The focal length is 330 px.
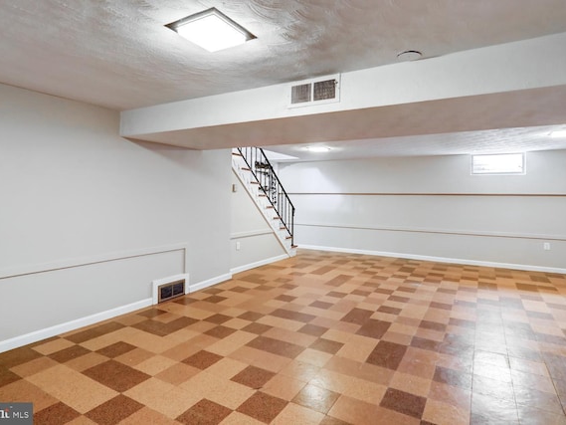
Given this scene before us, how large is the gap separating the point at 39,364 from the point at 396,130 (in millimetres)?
3886

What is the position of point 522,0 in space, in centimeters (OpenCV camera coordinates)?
(117, -103, 161)

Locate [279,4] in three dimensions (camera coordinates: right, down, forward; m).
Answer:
(-0.02, -1.06, 1.68)

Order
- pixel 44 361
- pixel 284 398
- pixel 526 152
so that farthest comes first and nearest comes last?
pixel 526 152
pixel 44 361
pixel 284 398

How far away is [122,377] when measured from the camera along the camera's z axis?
8.56 feet

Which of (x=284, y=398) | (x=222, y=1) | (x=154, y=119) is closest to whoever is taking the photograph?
(x=222, y=1)

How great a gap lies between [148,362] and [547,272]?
7479 mm

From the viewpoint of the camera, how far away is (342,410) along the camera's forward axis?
2.25 metres

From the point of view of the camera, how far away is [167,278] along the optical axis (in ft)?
15.0

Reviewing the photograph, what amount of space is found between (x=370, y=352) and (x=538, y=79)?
2.51 metres

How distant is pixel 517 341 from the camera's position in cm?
342

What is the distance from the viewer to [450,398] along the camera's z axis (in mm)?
2404

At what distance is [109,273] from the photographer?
12.7ft

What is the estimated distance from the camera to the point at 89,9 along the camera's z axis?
1.74 m

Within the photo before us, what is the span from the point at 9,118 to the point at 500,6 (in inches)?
150

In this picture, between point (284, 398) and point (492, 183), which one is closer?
point (284, 398)

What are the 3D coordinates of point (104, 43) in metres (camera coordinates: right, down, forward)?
(-1.15, -1.09, 2.12)

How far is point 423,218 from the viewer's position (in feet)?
25.8

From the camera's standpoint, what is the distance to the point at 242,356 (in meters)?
2.98

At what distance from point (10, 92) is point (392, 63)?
3316 mm

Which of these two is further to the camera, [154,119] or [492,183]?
[492,183]

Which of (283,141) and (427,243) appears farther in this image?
(427,243)

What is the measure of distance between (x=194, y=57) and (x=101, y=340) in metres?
2.80
